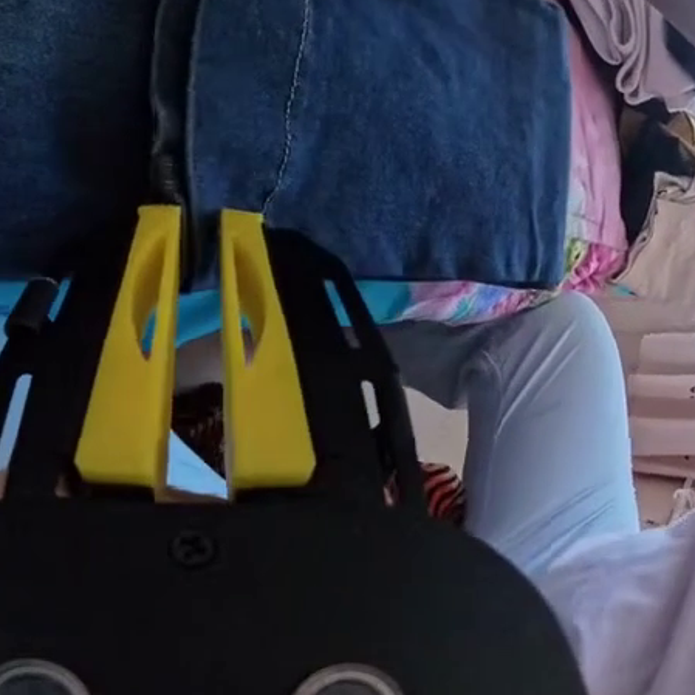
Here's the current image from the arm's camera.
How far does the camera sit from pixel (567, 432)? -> 45 centimetres.
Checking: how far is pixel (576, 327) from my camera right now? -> 53 centimetres.
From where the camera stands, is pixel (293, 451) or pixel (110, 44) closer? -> Pixel (293, 451).
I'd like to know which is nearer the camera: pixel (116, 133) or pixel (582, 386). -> Pixel (116, 133).
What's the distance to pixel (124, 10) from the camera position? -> 12 centimetres.
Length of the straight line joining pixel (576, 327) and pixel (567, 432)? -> 15 centimetres.
